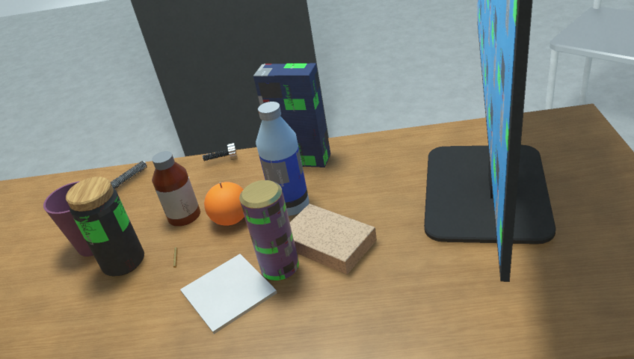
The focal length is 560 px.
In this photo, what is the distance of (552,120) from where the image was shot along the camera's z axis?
0.944 meters

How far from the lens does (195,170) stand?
98.4 cm

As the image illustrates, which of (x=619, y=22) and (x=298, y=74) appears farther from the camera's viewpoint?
(x=619, y=22)

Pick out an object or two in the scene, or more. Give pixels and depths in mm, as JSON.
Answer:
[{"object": "bottle", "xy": [174, 190], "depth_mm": 824}, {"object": "can", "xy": [270, 229], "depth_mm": 681}, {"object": "bolt", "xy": [227, 152], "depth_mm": 983}]

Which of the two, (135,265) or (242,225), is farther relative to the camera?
(242,225)

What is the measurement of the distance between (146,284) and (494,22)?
1.825 feet

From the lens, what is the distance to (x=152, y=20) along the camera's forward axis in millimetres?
2199

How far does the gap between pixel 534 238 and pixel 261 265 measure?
35.6cm

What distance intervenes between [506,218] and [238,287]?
0.392m

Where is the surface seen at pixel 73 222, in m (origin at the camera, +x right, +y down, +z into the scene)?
(-0.345, 0.061, 0.788)

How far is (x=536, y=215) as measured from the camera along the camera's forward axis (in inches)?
29.61

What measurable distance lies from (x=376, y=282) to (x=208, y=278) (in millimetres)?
228

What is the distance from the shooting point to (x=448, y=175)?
33.44 inches

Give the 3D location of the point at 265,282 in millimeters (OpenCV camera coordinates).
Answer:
(-67, 135, 733)

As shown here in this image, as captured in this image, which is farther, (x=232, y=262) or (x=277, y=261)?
(x=232, y=262)

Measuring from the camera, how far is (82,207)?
71.4 cm

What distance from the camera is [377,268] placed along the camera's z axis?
0.731 m

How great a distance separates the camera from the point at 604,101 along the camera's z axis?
261.2cm
